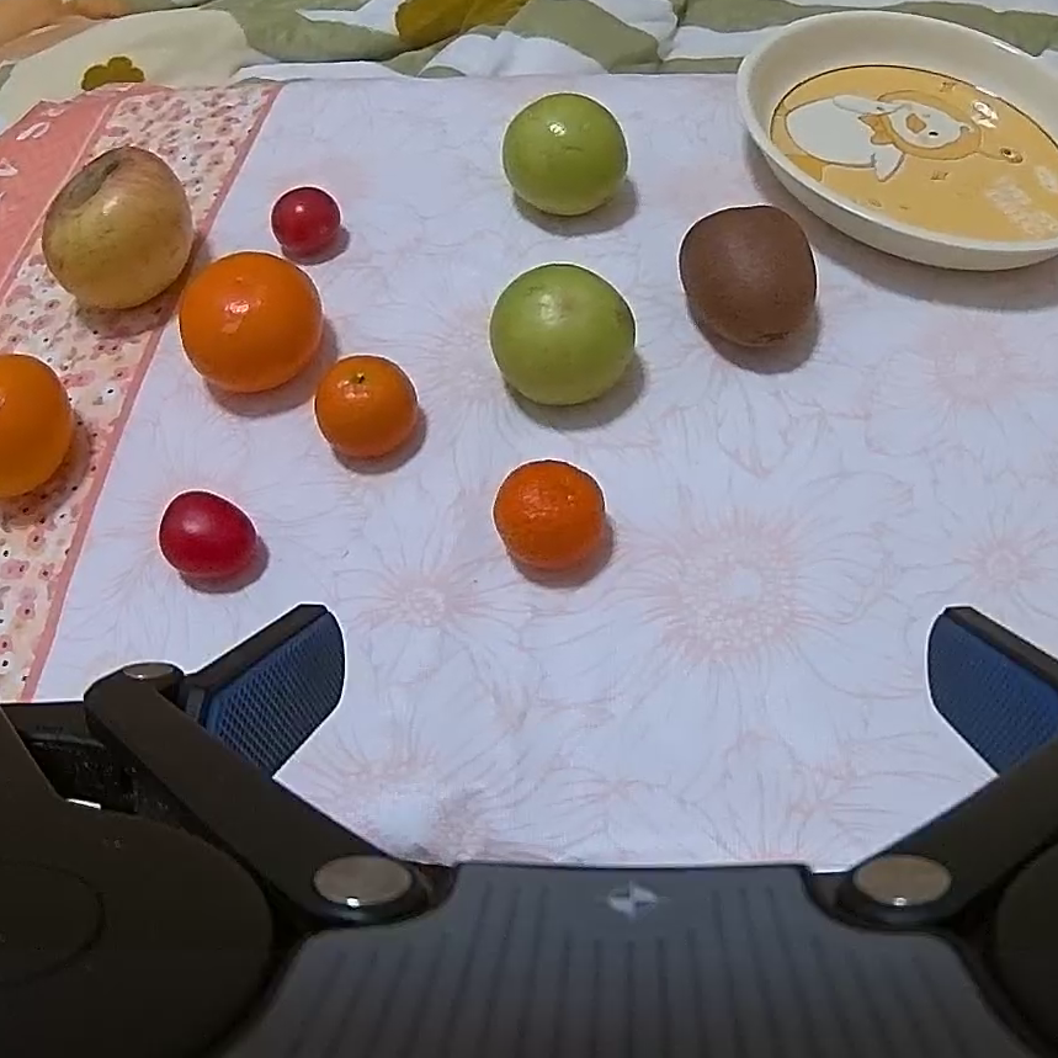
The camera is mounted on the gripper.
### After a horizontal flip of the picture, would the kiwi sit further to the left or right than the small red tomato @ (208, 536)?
left

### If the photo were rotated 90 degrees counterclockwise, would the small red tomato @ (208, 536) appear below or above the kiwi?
below

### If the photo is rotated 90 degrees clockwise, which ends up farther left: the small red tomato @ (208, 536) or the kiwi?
the small red tomato

